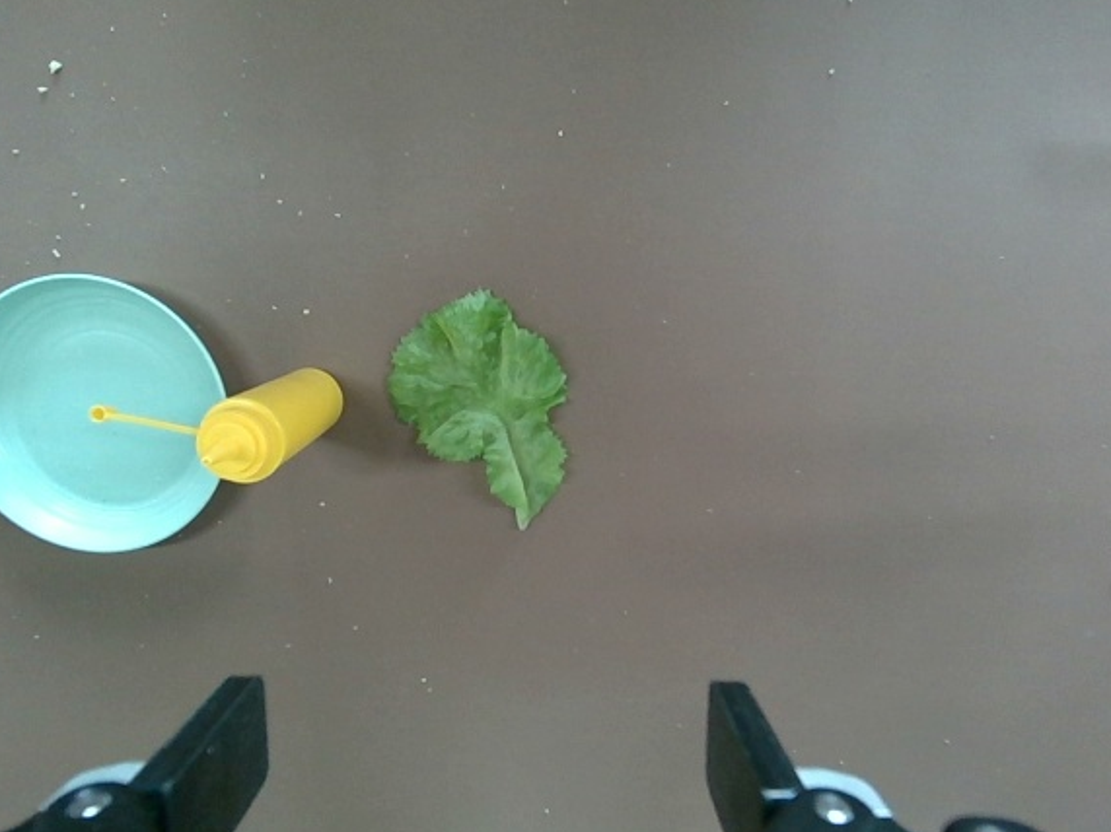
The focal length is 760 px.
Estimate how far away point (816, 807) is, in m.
0.105
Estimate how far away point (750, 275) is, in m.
0.529
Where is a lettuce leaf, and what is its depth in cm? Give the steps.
Location: (475, 381)
Edge pixels: (416, 326), (563, 473)
Apparent span = sqrt((563 - 416)**2 + (473 - 326)**2) = 208 px
Physical span ~ 14.9 cm
Distance from the camera = focal length * physical span / apparent span = 760 * 14.9 / 208 = 54.4 cm
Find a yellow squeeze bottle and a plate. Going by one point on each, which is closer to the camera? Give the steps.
Yellow squeeze bottle: at (255, 430), depth ~ 39.9 cm
Plate: at (61, 345), depth ~ 53.2 cm
Compare the depths: 39.9 < 53.2
Closer to the camera: yellow squeeze bottle
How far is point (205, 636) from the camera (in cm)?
58.3
